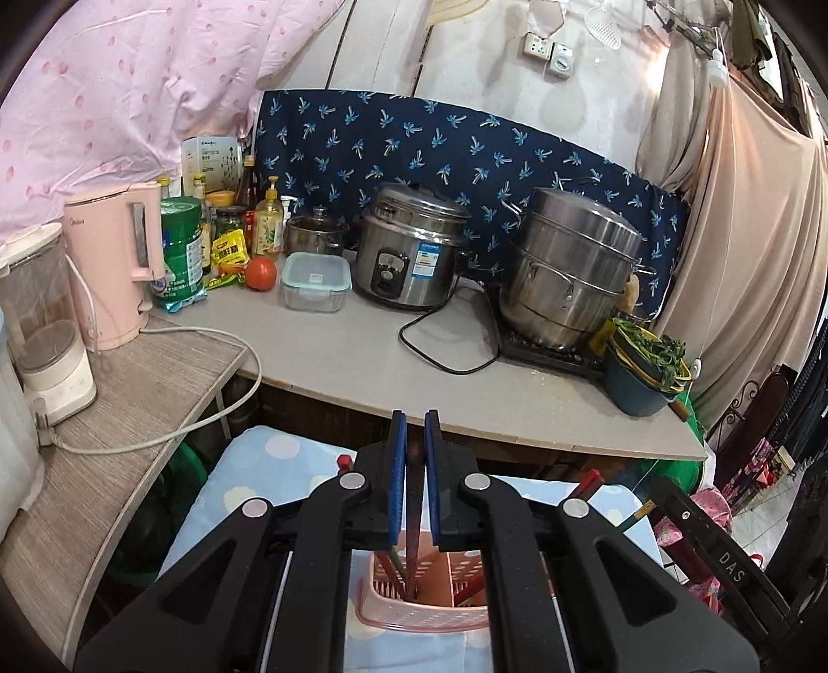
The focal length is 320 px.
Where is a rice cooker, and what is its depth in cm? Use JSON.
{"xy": [409, 249], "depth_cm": 64.1}
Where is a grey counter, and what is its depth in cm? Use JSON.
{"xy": [361, 362], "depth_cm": 53.8}
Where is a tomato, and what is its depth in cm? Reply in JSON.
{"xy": [260, 273], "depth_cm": 62.8}
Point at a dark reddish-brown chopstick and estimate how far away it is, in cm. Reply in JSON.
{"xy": [414, 518], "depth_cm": 11.2}
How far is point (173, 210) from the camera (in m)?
0.41
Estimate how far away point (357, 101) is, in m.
0.72
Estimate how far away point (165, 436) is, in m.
0.26
